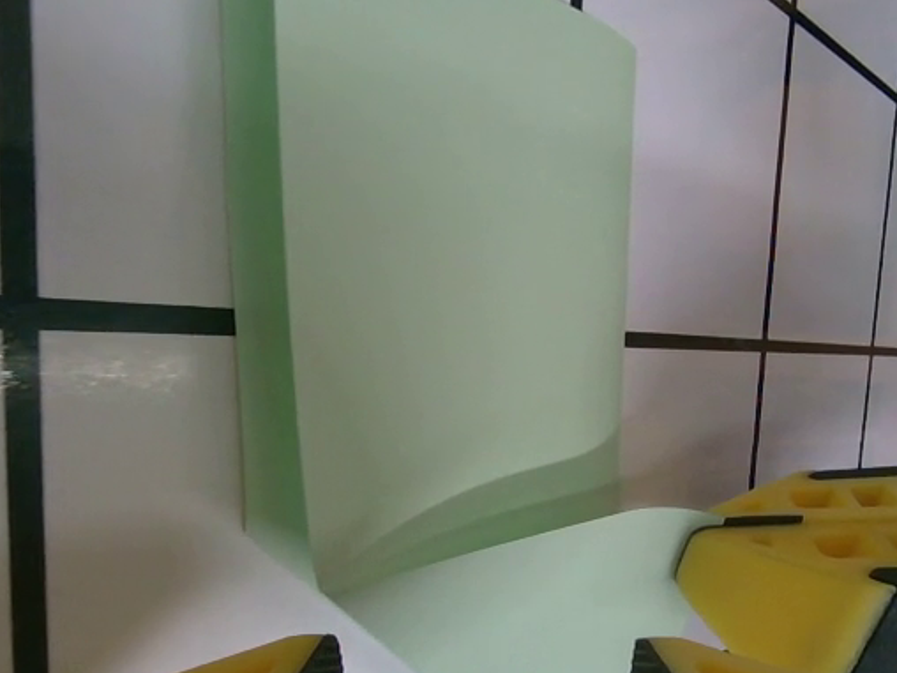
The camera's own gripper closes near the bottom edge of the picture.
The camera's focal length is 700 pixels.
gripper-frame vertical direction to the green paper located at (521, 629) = down
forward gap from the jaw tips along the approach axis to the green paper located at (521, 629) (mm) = 43
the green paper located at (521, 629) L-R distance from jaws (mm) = right by 8
